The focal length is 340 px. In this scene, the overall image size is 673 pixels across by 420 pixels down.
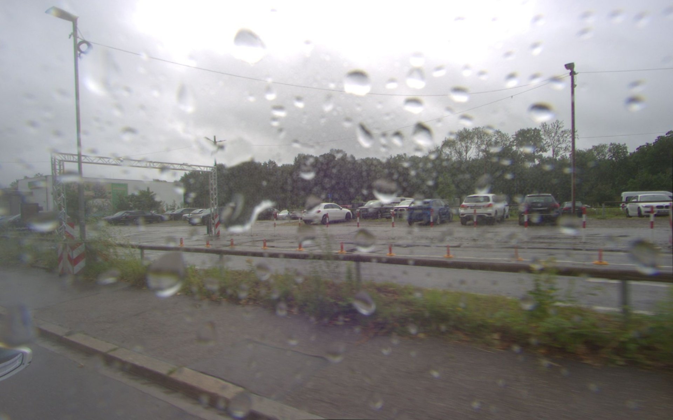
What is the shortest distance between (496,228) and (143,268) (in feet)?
47.4

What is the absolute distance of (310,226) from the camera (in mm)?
22331

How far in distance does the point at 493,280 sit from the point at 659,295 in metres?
2.13

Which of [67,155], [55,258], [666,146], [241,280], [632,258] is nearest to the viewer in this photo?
[241,280]

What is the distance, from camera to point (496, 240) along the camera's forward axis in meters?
11.6

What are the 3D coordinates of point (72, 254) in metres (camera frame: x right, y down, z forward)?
(-6.58, 0.90, 8.58)

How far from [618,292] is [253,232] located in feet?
54.8

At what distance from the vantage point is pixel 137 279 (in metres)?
7.11

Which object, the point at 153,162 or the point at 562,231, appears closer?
the point at 562,231

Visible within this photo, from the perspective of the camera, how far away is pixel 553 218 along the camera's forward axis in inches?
626

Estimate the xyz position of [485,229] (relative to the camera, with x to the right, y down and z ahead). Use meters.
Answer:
(6.76, 0.57, 15.60)

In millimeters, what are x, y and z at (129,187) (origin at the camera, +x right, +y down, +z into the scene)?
(-42485, -5789, 70486)

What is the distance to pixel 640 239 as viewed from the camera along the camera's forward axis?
10.5 meters

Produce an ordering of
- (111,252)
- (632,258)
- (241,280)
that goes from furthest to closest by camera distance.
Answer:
(111,252)
(632,258)
(241,280)

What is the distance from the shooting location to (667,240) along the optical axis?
1023 centimetres

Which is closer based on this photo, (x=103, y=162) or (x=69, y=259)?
(x=69, y=259)

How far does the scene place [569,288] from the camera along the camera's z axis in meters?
5.35

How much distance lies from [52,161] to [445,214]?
18.6m

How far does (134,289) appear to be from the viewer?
22.4 feet

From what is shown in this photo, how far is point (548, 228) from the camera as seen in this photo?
15408mm

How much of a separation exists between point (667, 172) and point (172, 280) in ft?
357

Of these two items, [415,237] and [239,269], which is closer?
[239,269]

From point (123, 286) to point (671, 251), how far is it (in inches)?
502
